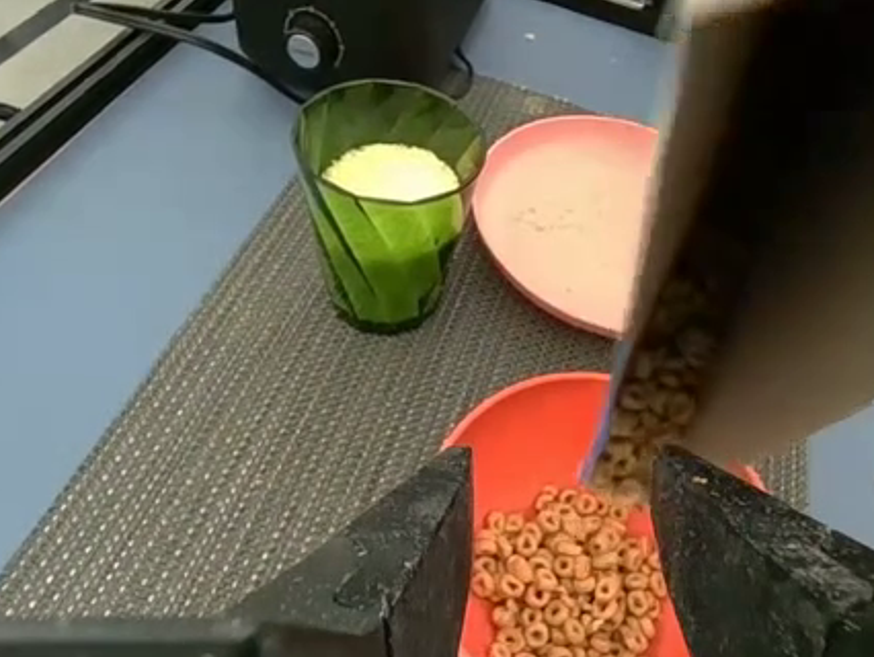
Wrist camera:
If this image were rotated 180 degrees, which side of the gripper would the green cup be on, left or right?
right
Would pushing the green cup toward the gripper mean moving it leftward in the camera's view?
no
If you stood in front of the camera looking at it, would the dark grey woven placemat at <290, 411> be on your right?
yes
